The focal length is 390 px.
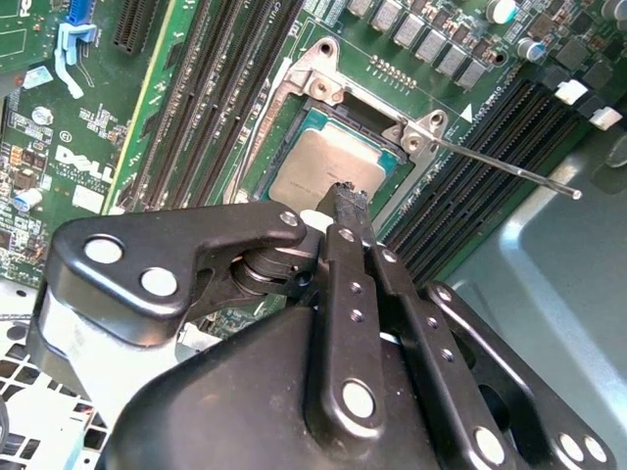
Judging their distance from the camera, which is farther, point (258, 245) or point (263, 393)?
point (258, 245)

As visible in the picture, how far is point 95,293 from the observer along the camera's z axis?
0.207 ft

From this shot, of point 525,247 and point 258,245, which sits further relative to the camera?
point 525,247

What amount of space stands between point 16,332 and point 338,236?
0.256m

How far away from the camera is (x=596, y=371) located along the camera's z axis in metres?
0.132

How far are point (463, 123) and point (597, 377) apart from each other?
10.8cm

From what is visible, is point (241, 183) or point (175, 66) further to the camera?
point (241, 183)

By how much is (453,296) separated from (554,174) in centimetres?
10.4

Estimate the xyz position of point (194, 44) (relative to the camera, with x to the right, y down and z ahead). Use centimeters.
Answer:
(-4.5, -7.2, 14.6)

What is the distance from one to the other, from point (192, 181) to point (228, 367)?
13.2 centimetres

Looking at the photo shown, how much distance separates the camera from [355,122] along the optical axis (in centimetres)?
16.4

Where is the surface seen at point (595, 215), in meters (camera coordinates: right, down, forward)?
(0.118, -0.007, 0.160)

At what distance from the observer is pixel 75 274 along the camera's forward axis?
0.063 m

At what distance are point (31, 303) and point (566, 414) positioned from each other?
283 millimetres

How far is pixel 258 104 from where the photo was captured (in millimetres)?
162

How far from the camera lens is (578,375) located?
135 mm

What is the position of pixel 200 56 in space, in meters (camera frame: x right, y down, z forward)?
(-0.044, -0.068, 0.149)

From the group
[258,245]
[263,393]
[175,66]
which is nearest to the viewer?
[263,393]

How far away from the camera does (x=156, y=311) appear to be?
63 mm

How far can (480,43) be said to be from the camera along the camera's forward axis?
15.0 centimetres

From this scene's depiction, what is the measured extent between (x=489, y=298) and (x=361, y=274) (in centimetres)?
11.5

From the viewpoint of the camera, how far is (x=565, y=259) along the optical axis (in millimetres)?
163

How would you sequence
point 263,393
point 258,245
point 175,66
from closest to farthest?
point 263,393
point 258,245
point 175,66
